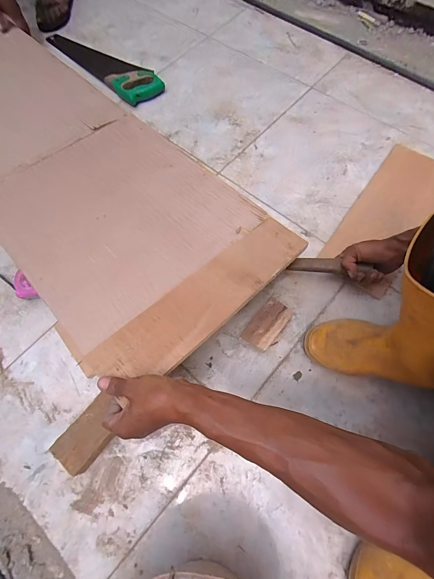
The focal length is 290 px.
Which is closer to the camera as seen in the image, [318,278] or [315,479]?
[315,479]

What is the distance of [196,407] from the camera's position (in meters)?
0.306

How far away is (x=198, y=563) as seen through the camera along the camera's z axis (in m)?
0.449

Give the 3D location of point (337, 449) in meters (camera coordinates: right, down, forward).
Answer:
(0.114, 0.150, 0.270)

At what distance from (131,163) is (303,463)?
617mm

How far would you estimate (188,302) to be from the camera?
446mm

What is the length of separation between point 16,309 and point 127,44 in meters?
0.930

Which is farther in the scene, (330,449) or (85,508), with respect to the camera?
(85,508)

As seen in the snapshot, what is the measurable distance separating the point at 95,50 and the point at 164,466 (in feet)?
4.069

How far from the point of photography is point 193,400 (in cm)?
31.2

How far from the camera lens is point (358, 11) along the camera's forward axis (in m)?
0.897

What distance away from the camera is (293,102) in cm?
80.2

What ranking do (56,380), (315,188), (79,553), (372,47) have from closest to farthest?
(79,553)
(56,380)
(315,188)
(372,47)

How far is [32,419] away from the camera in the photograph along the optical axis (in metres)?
0.539

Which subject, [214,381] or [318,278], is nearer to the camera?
[214,381]

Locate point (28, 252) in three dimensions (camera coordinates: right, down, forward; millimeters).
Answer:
(-346, -68, 526)

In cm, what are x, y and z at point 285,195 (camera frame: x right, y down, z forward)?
(16.5, -22.7, 68.9)

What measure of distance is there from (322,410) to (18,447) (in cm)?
55.4

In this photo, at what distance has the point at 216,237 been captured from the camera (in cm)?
53.0

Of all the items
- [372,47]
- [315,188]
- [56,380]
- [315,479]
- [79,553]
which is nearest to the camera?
[315,479]

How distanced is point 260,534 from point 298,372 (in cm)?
26.6

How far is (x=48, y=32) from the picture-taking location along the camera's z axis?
3.290 ft

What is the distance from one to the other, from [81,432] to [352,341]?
0.490 meters
